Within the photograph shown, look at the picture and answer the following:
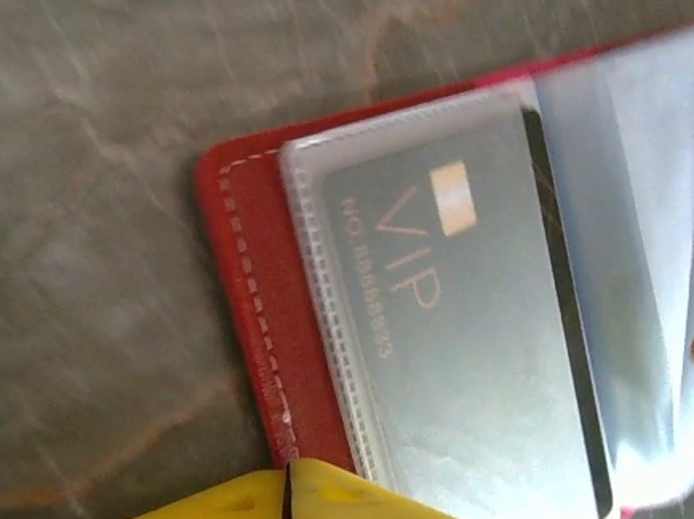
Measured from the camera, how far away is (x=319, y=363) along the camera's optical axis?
3.66 inches

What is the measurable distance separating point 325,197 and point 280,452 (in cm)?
3.8

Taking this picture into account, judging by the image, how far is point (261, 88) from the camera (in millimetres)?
95

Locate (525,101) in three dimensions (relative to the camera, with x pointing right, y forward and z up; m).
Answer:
(0.033, 0.123, 0.030)

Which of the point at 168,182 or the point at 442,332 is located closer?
the point at 168,182

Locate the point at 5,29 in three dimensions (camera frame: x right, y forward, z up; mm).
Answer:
(-42, 73, 28)

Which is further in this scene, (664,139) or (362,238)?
(664,139)

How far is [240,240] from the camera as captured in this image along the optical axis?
8.8cm

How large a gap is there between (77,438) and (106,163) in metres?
0.036

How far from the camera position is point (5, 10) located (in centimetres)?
7.3

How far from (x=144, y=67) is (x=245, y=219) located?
0.98 inches

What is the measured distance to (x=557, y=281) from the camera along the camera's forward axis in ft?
0.418

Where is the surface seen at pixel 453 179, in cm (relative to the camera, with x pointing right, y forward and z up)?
(1.8, 10.8, 1.3)

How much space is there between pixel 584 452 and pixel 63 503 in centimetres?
10.2

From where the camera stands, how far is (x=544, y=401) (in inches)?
4.89

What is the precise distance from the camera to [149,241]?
0.084 metres

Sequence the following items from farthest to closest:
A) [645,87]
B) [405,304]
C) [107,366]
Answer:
1. [645,87]
2. [405,304]
3. [107,366]

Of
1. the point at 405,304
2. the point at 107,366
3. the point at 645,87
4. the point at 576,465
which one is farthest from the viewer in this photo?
the point at 645,87

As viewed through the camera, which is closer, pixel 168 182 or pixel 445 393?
pixel 168 182

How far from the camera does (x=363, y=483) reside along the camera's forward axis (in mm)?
83

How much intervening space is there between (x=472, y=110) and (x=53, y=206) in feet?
0.235

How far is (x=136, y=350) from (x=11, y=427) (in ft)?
0.059

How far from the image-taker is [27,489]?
0.242 feet
